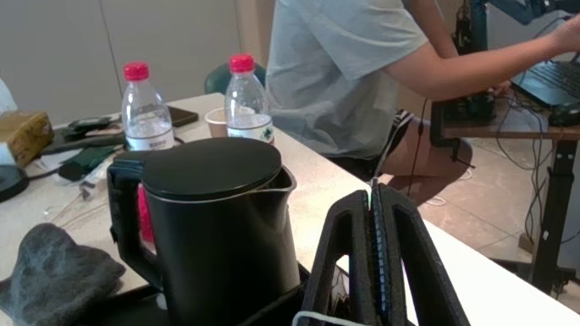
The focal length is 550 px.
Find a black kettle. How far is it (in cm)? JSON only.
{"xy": [217, 181], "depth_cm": 43.1}
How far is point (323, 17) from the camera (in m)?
1.072
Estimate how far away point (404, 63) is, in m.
1.055
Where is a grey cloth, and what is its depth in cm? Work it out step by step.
Pixel: (66, 274)
Edge pixels: (15, 320), (82, 246)
Apparent size = √((82 - 15)² + (320 - 246)²) = 100 px
True size ≈ 11.1 cm
Distance from the camera = focal length · true size / apparent size = 550 · 11.1 / 100 = 61.0 cm
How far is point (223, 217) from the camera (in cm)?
42.6
